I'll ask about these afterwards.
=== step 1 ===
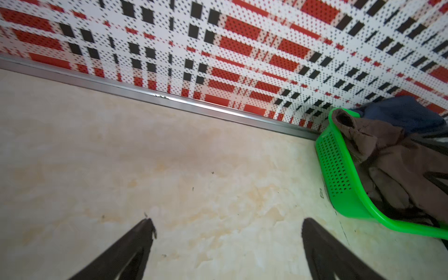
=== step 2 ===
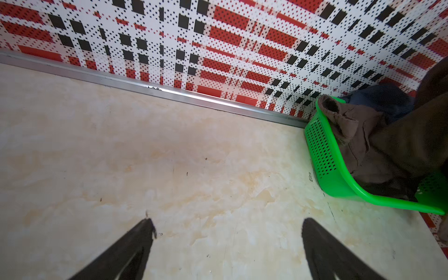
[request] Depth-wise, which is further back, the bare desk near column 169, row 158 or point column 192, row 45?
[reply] point column 192, row 45
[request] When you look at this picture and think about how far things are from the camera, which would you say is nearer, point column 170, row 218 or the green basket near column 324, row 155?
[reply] point column 170, row 218
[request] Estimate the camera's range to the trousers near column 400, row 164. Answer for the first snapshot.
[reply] ~0.338 m
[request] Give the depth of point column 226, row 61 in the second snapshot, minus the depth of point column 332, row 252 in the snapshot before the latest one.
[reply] 0.310 m
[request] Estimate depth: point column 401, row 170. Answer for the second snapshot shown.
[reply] ~0.364 m
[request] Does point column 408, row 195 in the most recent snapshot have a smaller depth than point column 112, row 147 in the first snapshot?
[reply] no
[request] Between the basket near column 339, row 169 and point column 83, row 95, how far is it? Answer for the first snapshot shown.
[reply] ~0.539 m
